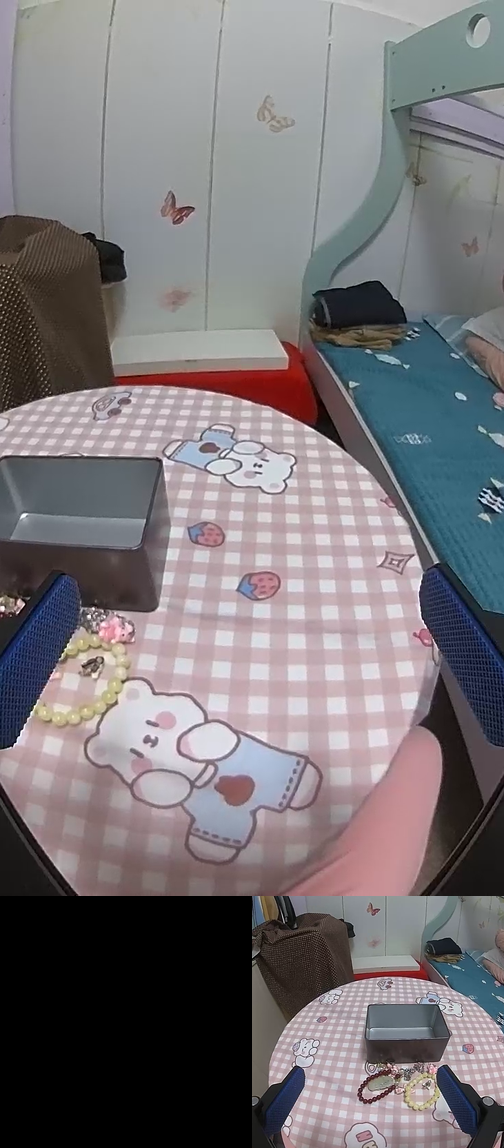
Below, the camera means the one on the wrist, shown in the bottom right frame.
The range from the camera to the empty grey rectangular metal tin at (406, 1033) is 355 millimeters.
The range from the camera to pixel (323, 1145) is 184 millimeters.
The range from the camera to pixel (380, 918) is 1338 millimeters.
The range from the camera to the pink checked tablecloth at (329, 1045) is 337 millimeters.
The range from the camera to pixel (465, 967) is 1306 millimeters.
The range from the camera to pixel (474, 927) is 1367 millimeters.
